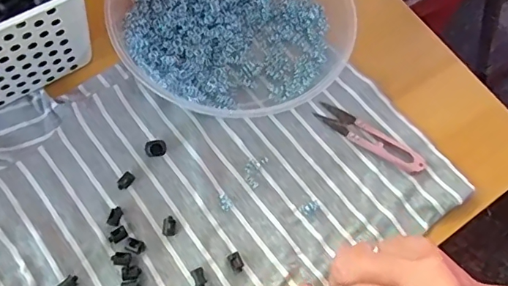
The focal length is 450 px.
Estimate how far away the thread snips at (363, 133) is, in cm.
40.5
